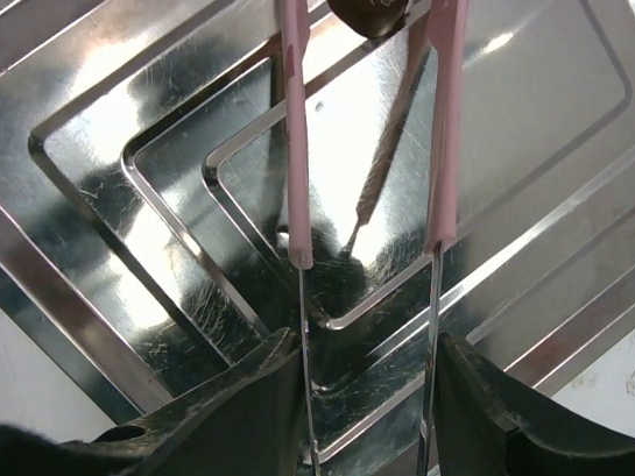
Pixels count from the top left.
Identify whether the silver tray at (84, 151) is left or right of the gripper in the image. left
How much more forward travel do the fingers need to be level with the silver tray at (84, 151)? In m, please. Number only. 0.077
